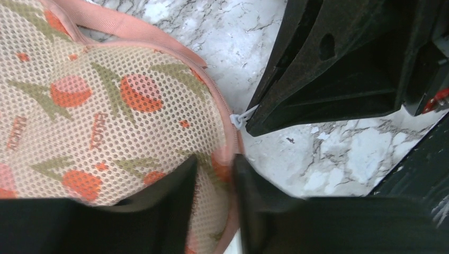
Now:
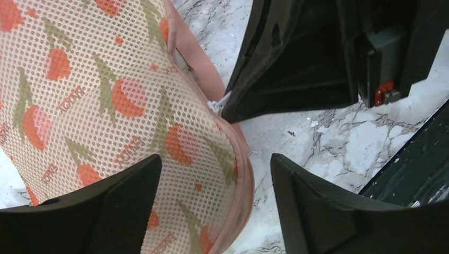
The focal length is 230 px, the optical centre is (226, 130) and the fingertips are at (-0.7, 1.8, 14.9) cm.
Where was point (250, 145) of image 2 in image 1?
[246, 152]
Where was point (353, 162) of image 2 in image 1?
[355, 171]
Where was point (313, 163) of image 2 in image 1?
[312, 172]
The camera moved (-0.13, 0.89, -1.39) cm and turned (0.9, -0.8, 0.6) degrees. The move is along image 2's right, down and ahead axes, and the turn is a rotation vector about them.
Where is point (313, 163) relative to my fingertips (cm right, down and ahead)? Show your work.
In image 1: (312, 172)
Lens distortion: small
With the camera's turn undone = (312, 172) rotated by (-0.9, 0.8, -0.6) degrees = (316, 175)
Disparity in y = 175 − 163 = 12 px
Pixels from centre = 175 − 130 = 45 px
Depth = (focal length × move down − pixels from centre × move ahead) / disparity = (230 × 0.89 − 45 × (-1.39)) / 12 = (204.7 − (-62.55)) / 12 = 267.25 / 12 = 22.3 cm
Right of the camera = (x − centre x) × depth / focal length = (313 − 226) × 22.3 / 230 = 8.4 cm
Down from the camera = (y − centre y) × depth / focal length = (163 − 130) × 22.3 / 230 = 3.2 cm
From the fingertips = (right, down, depth) − fingertips = (8.4, 3.2, 22.3) − (-0.7, 1.8, 14.9) = (9.1, 1.4, 7.4) cm
Between the fingers? no
